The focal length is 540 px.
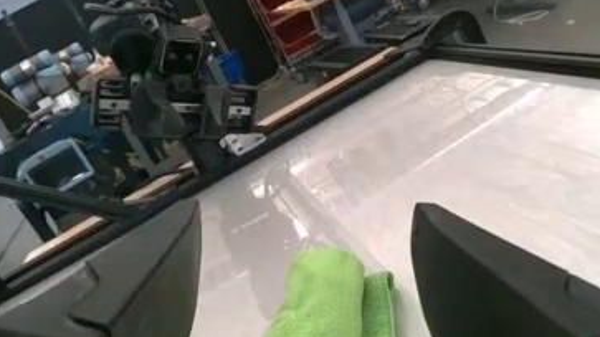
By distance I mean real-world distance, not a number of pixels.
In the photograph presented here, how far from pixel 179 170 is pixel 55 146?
5.677 ft

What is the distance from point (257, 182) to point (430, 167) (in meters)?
0.249

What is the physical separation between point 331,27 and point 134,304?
11.933 feet

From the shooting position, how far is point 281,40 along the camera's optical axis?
390.7 centimetres

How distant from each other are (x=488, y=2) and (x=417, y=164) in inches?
142.55

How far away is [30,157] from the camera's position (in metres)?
2.339

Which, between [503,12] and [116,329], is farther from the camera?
[503,12]

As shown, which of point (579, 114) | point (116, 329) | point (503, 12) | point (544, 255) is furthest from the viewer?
point (503, 12)

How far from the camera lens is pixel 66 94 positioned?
2.399 m

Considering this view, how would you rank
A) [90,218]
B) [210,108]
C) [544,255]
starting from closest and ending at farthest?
[544,255] → [210,108] → [90,218]

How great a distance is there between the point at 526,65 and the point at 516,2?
3229mm

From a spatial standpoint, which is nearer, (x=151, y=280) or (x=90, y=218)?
(x=151, y=280)

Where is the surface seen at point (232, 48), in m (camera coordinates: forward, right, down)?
(4.092, -0.535, -0.938)

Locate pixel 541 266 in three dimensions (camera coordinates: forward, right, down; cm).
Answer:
(8.0, 3.4, 1.4)

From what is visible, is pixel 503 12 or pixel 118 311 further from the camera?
pixel 503 12

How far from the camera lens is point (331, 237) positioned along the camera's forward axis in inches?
19.50

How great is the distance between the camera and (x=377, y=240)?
1.506 feet

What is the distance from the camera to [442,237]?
0.093 m

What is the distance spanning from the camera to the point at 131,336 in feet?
0.207

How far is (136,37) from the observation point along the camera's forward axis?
0.595 meters

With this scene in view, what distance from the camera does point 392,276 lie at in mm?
400

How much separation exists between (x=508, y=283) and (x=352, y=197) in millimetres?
469

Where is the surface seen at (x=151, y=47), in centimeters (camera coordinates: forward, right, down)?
(60.9, -17.6, -14.3)
